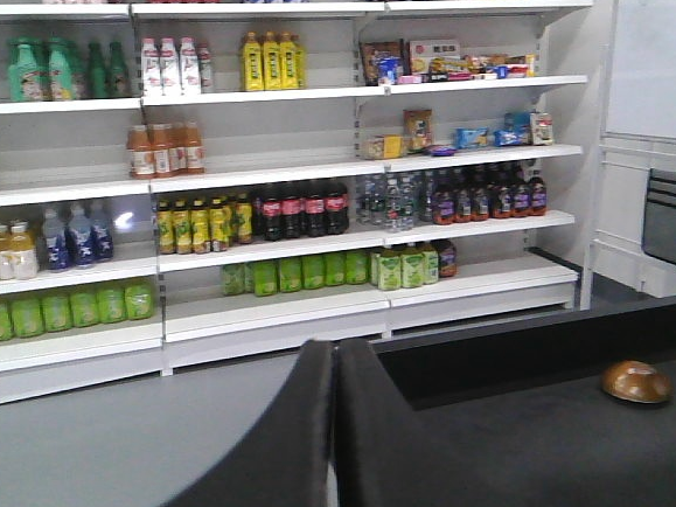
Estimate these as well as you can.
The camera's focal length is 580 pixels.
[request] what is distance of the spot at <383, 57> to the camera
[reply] 2.37 metres or so.
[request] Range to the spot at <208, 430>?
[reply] 1.84 metres or so.
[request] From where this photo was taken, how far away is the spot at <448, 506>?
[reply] Roughly 0.06 metres.
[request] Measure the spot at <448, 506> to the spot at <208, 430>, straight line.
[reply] Estimated: 1.90 metres.
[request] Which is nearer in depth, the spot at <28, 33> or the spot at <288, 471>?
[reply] The spot at <288, 471> sits closer.
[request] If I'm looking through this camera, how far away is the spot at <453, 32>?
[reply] 2.52 metres.
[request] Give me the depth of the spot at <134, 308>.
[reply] Roughly 2.27 metres from the viewpoint.
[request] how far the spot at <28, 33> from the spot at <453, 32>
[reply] That's roughly 1.69 metres.
